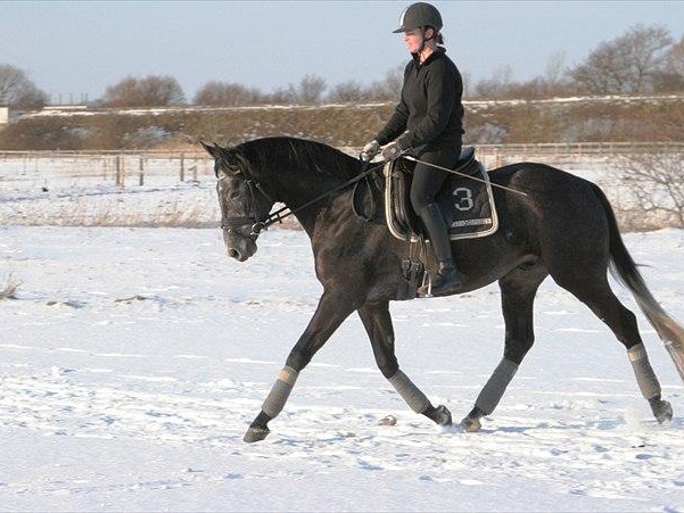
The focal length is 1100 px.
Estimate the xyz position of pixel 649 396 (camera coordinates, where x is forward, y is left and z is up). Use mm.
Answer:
(7942, -2214, -1009)

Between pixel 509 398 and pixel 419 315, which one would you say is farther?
pixel 419 315

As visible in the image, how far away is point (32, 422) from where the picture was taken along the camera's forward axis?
7.93 metres

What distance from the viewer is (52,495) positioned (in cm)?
596

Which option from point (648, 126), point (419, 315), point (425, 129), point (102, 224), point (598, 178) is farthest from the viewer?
point (648, 126)

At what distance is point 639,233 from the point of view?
2294 cm

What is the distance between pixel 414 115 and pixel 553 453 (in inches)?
101

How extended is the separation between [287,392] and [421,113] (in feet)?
7.20

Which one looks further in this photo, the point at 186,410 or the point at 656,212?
the point at 656,212

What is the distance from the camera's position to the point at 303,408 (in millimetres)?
8499

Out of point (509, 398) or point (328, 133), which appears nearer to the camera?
point (509, 398)

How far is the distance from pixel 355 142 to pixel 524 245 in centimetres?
5076

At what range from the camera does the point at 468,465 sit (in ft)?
22.0

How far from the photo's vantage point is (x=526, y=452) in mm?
7082

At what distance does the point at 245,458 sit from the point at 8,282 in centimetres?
977

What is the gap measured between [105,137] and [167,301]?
63.8m

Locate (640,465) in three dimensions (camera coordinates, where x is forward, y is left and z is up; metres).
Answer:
(6.66, -1.80, -1.26)

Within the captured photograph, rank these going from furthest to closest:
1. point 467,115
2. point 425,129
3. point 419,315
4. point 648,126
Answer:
point 467,115
point 648,126
point 419,315
point 425,129

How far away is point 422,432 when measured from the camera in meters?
7.76

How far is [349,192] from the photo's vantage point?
7.89m

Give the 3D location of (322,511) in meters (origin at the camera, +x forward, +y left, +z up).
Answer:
(5.65, 0.10, -1.31)

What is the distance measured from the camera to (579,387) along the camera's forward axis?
369 inches

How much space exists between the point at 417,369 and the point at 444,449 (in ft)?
10.3
